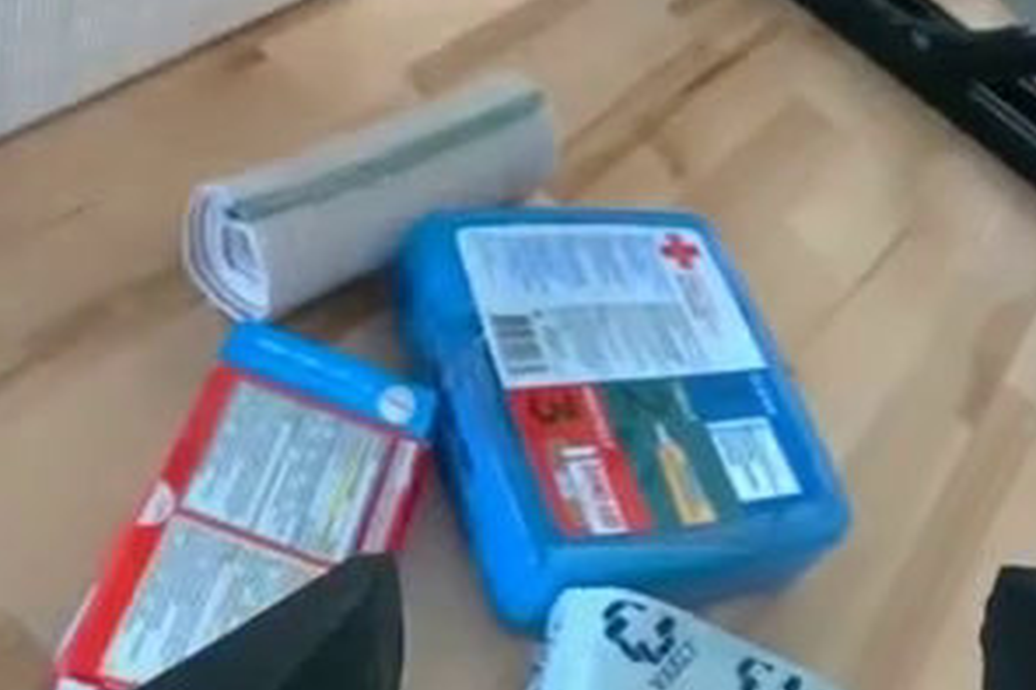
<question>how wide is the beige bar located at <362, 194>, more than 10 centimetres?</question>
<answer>No.</answer>
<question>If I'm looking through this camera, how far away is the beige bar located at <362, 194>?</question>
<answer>41.0 centimetres.</answer>
